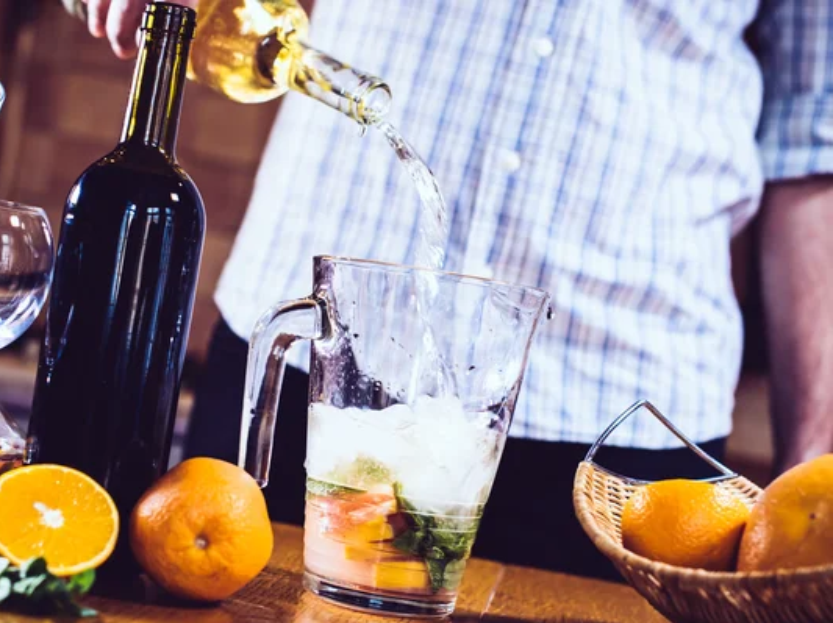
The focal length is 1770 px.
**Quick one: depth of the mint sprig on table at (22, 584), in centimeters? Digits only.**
85.0

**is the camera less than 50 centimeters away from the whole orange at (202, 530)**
no

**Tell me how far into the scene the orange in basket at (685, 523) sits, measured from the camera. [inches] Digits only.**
37.6

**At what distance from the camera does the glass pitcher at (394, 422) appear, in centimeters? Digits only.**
93.8

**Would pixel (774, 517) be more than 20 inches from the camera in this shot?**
yes

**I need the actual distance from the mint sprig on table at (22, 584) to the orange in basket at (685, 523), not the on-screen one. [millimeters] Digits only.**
354

